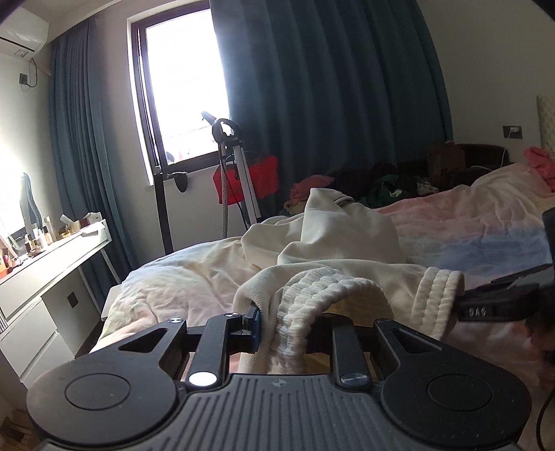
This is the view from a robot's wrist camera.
Ranking the cream sweatshirt at pixel (346, 243) and the bed at pixel (485, 222) by distance from the camera, which comes out farther?
=> The bed
How far away does the surface at (245, 179) sit from the point where this was shot?
=> Approx. 45 in
Please tell me the depth of the surface at (374, 163) as seen from the camera.
=> Approx. 66 in
